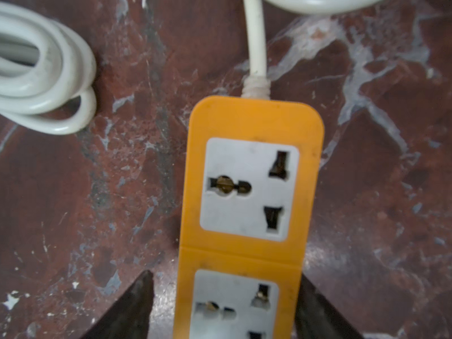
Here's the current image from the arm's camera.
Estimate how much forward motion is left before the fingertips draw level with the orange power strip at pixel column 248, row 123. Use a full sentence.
Moving straight along its axis, the tool tip reaches the level of the orange power strip at pixel column 248, row 123 after 0.3 inches.

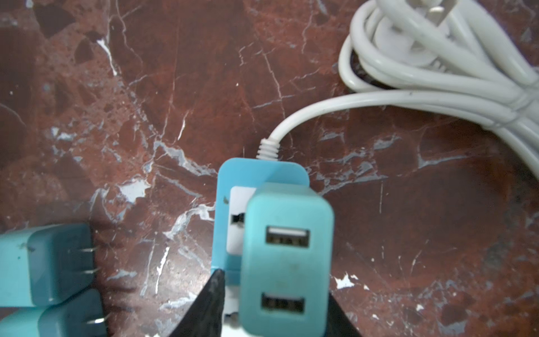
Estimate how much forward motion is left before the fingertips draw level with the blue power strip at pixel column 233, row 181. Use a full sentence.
Moving straight along its axis, the tool tip reaches the level of the blue power strip at pixel column 233, row 181 after 1.0 inches.

